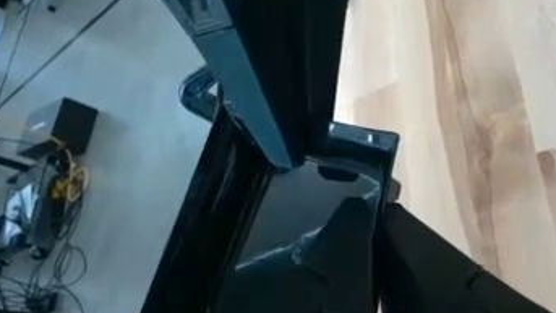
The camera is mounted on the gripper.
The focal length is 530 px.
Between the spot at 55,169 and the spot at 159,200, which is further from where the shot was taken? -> spot at 55,169
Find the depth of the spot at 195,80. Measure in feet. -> 1.8
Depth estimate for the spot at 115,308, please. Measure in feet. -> 7.7
